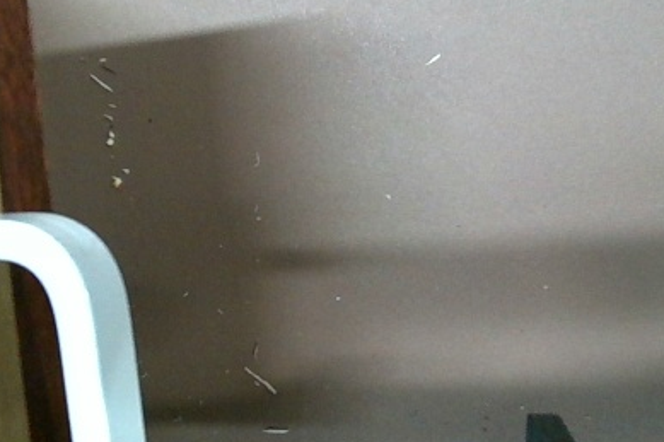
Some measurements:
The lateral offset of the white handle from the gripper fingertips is 1.7in to the left.
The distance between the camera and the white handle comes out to 4.6in.
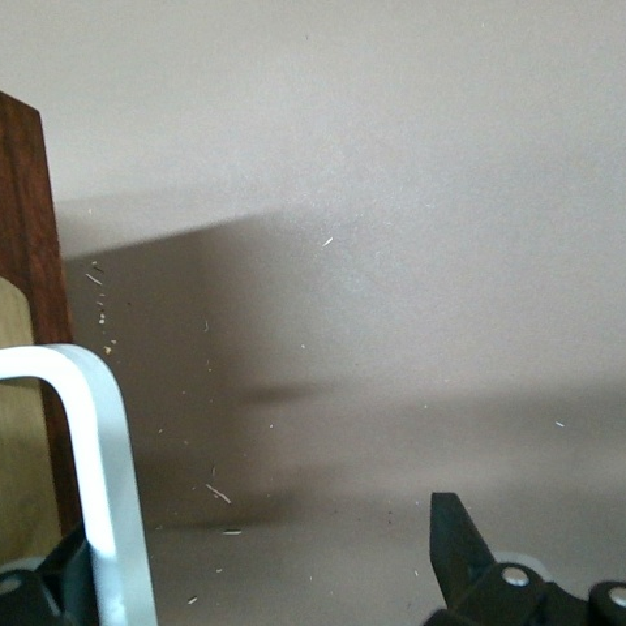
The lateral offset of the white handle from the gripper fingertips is 1.8in to the left.
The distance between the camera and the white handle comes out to 4.7in.
